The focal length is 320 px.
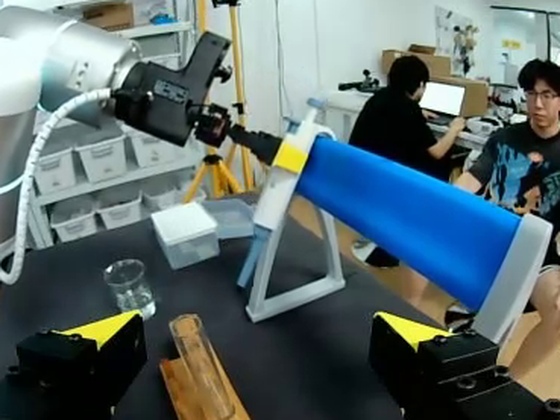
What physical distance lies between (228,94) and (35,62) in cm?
229.0

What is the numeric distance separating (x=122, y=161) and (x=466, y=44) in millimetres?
4745

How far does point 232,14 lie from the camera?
1.766 metres

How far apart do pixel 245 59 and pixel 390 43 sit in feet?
5.805

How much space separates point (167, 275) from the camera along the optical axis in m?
0.556

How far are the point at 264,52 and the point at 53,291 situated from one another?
7.954 feet

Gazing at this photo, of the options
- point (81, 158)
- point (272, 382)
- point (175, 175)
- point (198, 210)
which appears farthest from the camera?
point (175, 175)

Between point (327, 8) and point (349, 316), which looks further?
point (327, 8)

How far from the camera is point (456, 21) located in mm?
3455

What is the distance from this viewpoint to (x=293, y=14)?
7.836 ft

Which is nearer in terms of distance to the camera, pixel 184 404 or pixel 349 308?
pixel 184 404

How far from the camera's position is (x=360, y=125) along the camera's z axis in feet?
5.085

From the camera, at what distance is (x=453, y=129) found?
150.7 cm

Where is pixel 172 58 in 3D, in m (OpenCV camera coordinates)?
(-0.605, -0.867, 1.609)

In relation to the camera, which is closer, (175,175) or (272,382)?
(272,382)

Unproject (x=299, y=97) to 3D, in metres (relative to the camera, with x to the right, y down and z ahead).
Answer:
(0.183, -0.996, 2.726)

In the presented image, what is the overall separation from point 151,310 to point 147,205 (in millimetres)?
1703

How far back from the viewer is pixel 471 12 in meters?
3.581

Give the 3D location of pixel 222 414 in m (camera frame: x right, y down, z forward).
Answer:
(-0.047, 0.179, 0.235)

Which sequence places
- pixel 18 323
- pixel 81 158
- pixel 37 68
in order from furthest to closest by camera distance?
pixel 81 158 > pixel 18 323 > pixel 37 68

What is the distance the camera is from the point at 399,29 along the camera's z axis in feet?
9.924

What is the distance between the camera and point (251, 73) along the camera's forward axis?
2.415 metres

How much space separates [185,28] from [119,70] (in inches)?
65.44
